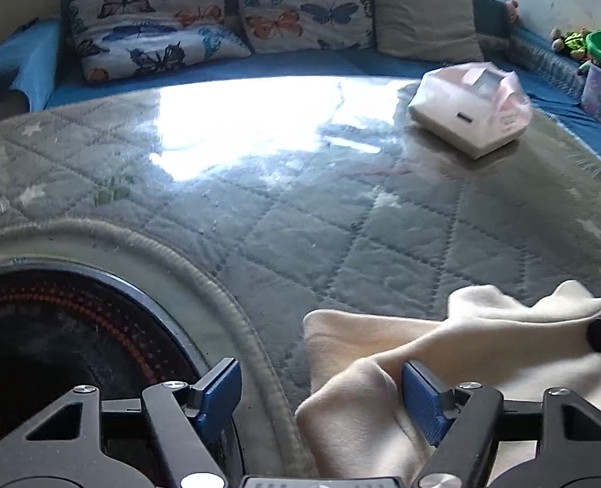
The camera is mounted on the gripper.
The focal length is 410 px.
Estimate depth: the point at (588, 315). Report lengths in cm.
17.7 cm.

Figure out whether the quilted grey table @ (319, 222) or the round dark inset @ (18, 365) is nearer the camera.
The round dark inset.

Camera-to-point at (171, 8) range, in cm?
129.5 cm.

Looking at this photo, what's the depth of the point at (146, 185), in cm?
25.9 cm.

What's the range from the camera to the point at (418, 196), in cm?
28.0 cm.

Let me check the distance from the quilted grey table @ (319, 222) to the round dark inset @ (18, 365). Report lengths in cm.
18.9 cm.

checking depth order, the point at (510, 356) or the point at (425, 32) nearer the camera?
The point at (510, 356).

